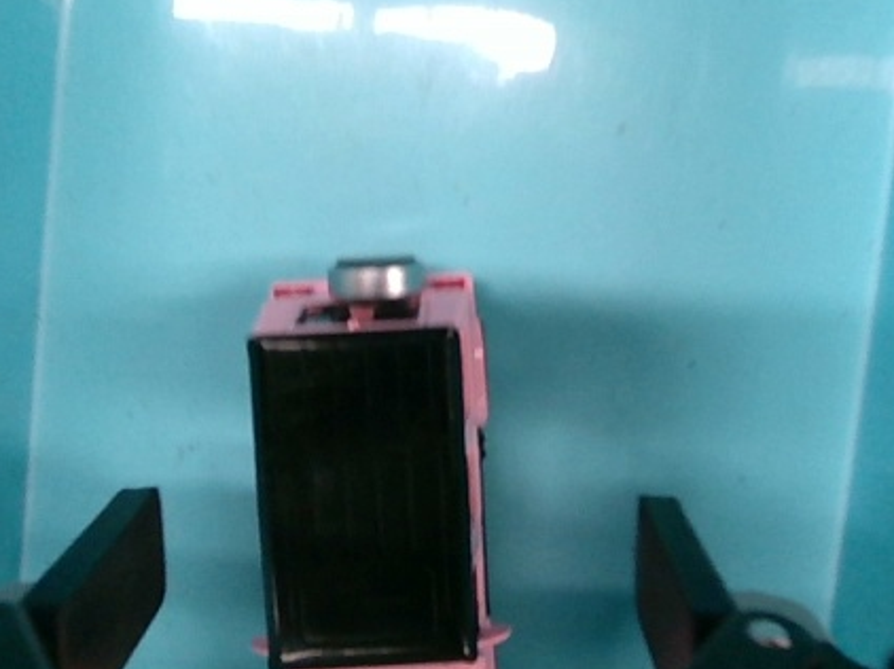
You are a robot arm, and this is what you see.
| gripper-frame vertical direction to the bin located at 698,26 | up |
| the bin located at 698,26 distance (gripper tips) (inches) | 5.5 |
